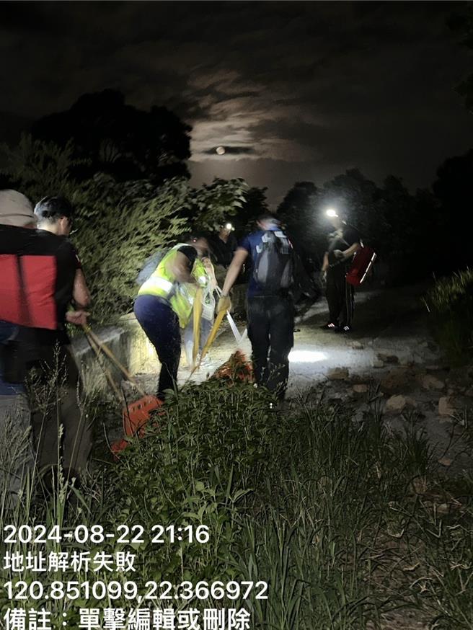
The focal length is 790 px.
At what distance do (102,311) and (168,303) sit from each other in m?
3.78

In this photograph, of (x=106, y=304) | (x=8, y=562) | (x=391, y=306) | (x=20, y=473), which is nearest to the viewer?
(x=8, y=562)

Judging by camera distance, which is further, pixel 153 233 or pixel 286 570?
pixel 153 233

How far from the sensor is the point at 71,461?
14.0 feet

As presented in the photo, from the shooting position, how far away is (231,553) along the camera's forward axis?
3314mm

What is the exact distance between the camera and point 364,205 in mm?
35875

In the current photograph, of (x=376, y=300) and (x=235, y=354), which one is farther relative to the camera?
(x=376, y=300)

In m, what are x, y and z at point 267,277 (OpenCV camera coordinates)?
(0.25, -0.31, 6.52)

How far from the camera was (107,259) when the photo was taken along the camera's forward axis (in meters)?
9.62

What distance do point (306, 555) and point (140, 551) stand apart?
0.67 meters

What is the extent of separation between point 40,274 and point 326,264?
843cm

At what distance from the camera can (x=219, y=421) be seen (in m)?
4.61

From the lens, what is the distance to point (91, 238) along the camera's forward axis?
9273 mm

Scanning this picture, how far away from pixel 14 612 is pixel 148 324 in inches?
144

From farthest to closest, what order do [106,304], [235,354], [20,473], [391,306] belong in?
[391,306] > [106,304] > [235,354] > [20,473]

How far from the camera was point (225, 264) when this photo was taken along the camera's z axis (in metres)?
11.9

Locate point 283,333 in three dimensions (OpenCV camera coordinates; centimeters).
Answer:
(40, 16, 666)

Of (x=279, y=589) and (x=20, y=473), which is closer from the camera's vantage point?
(x=279, y=589)

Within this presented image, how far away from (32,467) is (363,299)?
48.3ft

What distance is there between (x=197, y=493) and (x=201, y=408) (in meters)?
0.86

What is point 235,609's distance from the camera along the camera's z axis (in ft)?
9.23

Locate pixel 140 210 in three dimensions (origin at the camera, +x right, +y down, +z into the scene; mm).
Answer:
(-1204, -1312, 9883)

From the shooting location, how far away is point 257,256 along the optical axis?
650 cm
